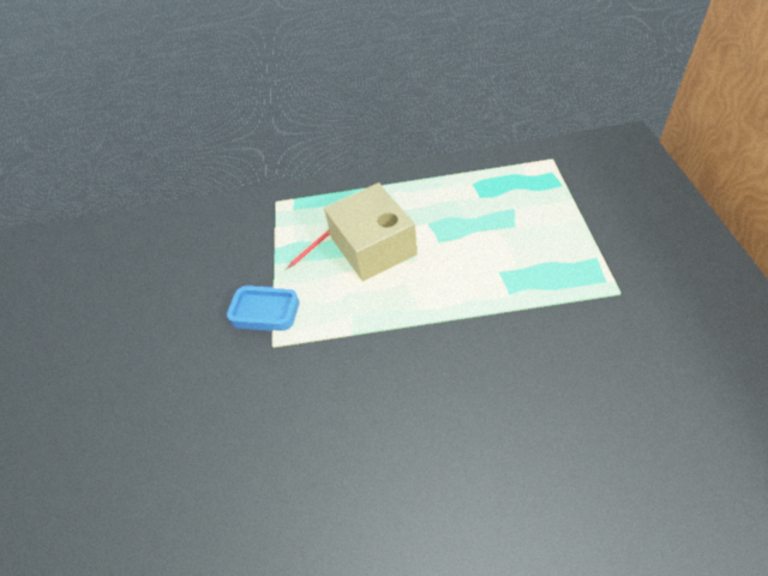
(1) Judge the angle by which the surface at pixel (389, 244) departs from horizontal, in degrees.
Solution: about 89 deg
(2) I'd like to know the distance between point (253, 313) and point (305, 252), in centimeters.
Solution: about 11.4 centimetres
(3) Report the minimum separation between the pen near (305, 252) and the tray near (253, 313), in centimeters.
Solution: about 3.8 centimetres
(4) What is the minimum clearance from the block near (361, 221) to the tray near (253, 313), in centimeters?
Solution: about 8.2 centimetres
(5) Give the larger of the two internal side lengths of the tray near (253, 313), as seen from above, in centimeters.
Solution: about 7.0 centimetres
